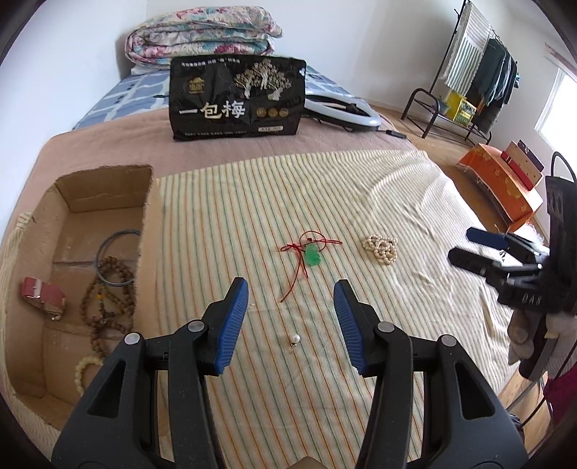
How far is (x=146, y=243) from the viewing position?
15.7cm

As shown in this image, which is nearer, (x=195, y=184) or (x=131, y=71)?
(x=195, y=184)

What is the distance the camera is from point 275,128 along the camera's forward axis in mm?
378

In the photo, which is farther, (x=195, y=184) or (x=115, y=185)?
(x=195, y=184)

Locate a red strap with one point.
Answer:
(42, 294)

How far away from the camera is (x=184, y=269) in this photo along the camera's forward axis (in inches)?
7.96

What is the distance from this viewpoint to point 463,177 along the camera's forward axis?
4.274 feet

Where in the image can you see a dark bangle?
[118,257]

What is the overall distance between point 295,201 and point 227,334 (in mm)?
224

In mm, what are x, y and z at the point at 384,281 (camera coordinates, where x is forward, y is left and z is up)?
(237, -110, -62)

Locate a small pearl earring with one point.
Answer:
[294, 339]

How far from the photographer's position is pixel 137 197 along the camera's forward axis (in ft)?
0.723

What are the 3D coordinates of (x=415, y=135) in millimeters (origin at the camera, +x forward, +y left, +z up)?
(1532, -1064, 775)

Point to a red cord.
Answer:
[300,260]

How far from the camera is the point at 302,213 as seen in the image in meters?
0.278

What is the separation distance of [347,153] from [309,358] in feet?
1.126

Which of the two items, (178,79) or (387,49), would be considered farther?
(387,49)

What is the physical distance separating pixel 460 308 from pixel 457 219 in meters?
0.200

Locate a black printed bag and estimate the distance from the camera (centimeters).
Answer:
(237, 101), 32.5 centimeters

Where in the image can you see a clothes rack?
(468,73)

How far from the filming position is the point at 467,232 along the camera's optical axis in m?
0.208

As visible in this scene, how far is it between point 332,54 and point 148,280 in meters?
1.860

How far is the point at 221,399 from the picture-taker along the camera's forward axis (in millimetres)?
137
